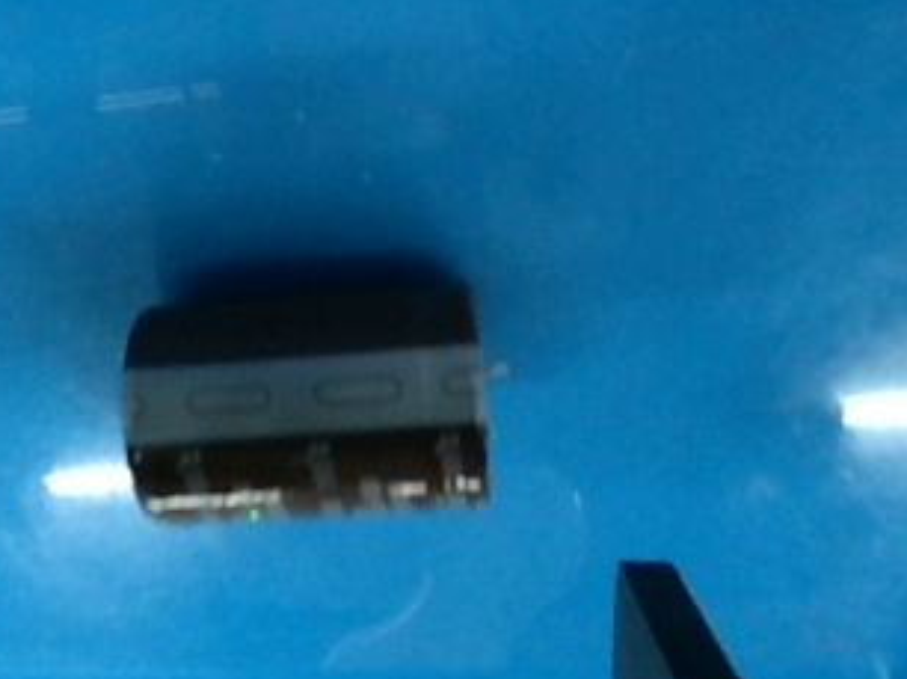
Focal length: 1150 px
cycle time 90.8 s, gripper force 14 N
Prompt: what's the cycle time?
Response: 90.8 s

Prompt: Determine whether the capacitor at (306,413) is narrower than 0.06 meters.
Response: yes

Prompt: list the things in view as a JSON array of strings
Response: ["capacitor", "blue surface", "gripper finger"]

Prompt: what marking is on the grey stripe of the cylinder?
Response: A row of rounded, elongated outlines runs along it.

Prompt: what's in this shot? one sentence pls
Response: A slightly blurry view of a dark cylindrical capacitor lying on its side on a shiny blue surface, with a dark gripper finger poking in at the bottom edge.

